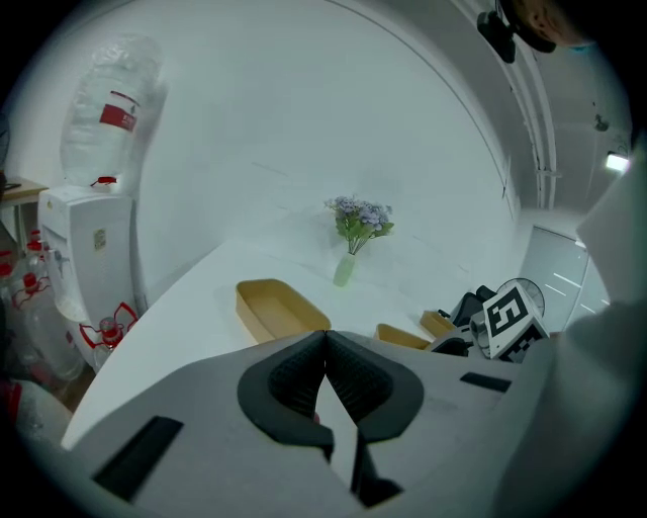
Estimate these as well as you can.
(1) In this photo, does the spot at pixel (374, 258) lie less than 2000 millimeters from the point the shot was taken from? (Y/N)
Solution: Y
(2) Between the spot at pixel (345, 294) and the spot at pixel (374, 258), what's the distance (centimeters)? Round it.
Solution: 30 centimeters or so.
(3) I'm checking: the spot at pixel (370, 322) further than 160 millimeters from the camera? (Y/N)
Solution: Y
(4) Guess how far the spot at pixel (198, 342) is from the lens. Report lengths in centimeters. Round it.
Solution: Roughly 16 centimeters from the viewpoint.
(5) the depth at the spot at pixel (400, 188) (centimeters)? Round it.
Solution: Its depth is about 65 centimeters.
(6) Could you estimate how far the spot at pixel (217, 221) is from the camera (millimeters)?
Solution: About 481 millimeters from the camera.
